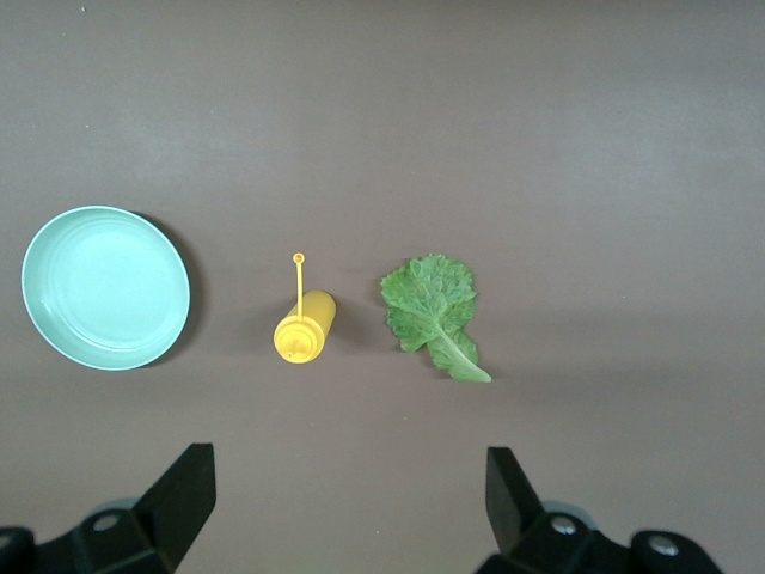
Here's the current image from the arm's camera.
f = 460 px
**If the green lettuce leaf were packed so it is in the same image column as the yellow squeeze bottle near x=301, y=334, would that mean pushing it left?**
yes

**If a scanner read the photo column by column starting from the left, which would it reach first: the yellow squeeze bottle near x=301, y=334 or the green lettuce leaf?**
the yellow squeeze bottle

